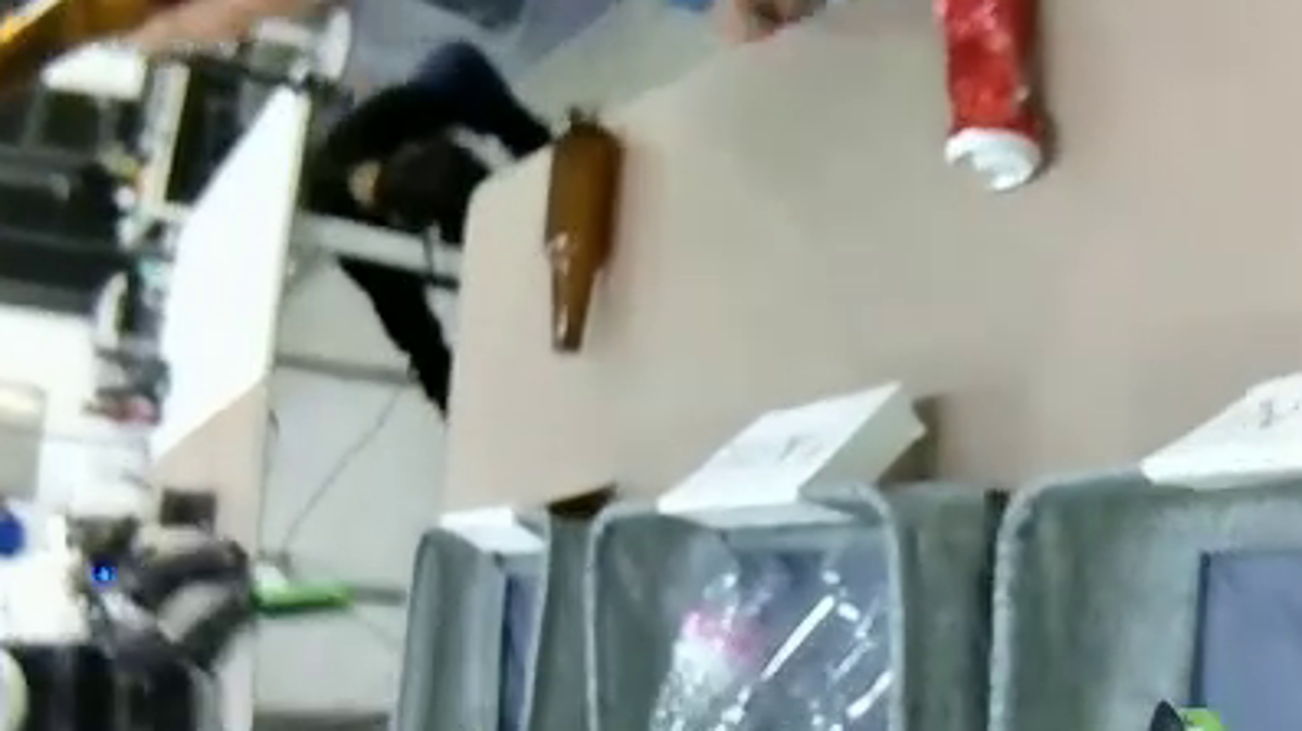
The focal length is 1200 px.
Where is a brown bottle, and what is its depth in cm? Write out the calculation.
Location: (588, 152)
Edges: (570, 348), (589, 117)
Size in the image = sqrt((589 - 570)^2 + (348 - 117)^2) = 232 px
Actual size ≈ 19.3 cm
Depth = focal length * actual size / size in the image = 1200 * 19.3 / 232 = 99.8 cm
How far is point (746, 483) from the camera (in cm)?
63.6
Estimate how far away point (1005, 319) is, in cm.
62.7
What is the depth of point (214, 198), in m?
2.293
